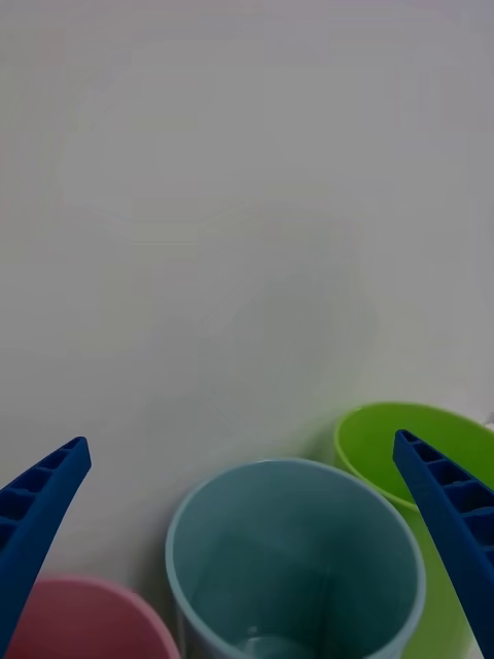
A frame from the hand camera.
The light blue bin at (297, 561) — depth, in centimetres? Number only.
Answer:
35.1
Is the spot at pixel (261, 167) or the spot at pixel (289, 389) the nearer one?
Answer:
spot at pixel (261, 167)
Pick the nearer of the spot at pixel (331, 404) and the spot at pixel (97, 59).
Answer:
spot at pixel (97, 59)
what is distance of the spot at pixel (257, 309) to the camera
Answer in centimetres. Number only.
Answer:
30.5
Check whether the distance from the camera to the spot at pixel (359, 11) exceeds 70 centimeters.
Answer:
no
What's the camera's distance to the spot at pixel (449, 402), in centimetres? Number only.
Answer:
59.8
